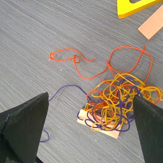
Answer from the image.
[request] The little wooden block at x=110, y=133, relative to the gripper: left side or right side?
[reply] Right.
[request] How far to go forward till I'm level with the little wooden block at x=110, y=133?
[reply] 1.3 centimetres.
